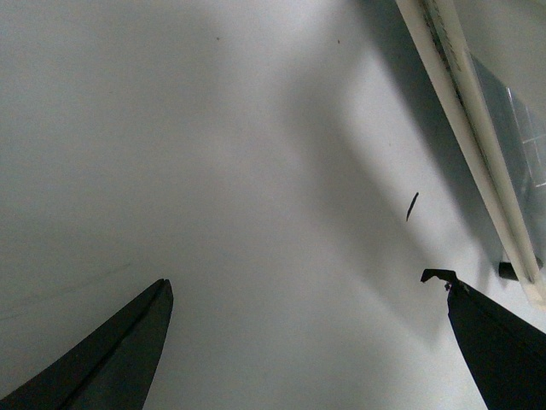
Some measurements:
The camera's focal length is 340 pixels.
is the point at (x=25, y=280) closer than 20 cm to the camera
(Y/N) Y
From the camera, how far is the point at (x=321, y=340)? Answer in a sentence. It's about 16 cm away.
Is the camera more than 4.3 cm away from the point at (x=110, y=278)? (Y/N) Y
Judging by depth only, is the point at (x=106, y=335) nearer to the viewer than the point at (x=196, y=202)? (Y/N) Y
closest to cam between the point at (x=257, y=40) and the point at (x=355, y=103)? Answer in a sentence. The point at (x=257, y=40) is closest.
